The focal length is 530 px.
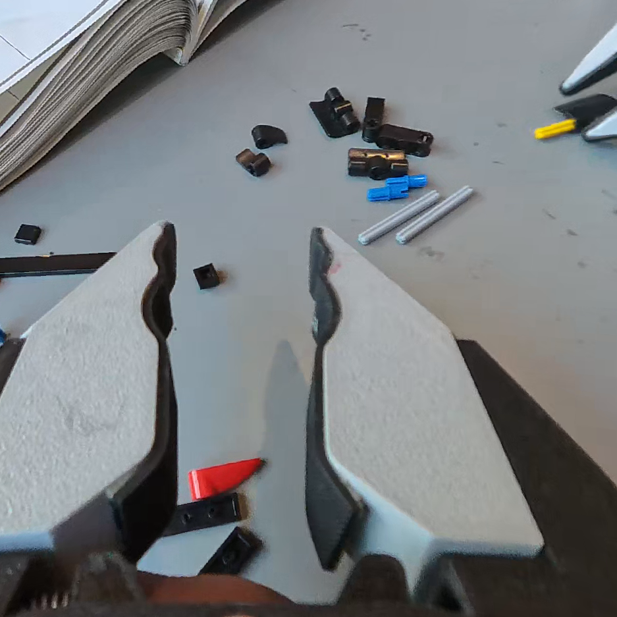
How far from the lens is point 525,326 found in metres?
0.198

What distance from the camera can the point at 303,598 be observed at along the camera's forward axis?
0.154 m

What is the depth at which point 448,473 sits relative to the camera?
0.245 ft

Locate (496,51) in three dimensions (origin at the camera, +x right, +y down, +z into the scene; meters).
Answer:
(0.091, -0.128, 0.268)

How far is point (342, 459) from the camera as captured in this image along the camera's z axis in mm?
75

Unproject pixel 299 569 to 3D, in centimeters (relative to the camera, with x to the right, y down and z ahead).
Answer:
(-0.4, 7.4, 15.7)

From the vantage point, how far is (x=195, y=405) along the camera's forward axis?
0.581 feet

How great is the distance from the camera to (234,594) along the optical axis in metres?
0.151

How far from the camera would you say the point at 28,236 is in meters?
0.200

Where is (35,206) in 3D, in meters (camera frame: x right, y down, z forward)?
(-0.117, -0.044, 0.212)

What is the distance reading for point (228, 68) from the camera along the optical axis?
257 mm

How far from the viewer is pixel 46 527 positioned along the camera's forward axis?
6.2cm
